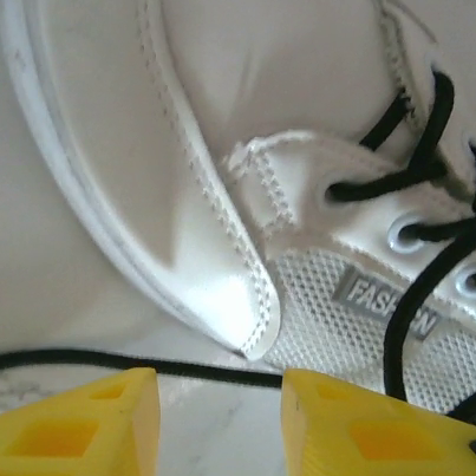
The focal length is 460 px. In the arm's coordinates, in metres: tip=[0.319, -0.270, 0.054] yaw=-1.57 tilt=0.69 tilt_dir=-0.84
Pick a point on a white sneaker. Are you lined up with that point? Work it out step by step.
White sneaker: pixel (195, 99)
Going straight down, the gripper lands at: (144, 343)
Gap right in the picture ~ -0.007 m, ignoring height (the point only appears right of the landing spot because of the viewpoint)
Gap up in the picture ~ 0.057 m
Picture right, in the arm's axes = (cos(yaw), sin(yaw)) = (cos(-1.57), sin(-1.57)) = (0.001, -1.000)
Picture up, in the arm's axes = (-sin(yaw), cos(yaw)) = (1.000, 0.001)
Move = gap right * picture right + gap up * picture up = -0.007 * (0.001, -1.000) + 0.057 * (1.000, 0.001) = (0.057, 0.007) m
Goal = tip + move = (0.319, -0.270) + (0.057, 0.007) = (0.376, -0.263) m
Distance to move = sqrt(0.057**2 + 0.007**2) = 0.057 m
Lined up (within 0.02 m)? 0.057 >= 0.02, so no
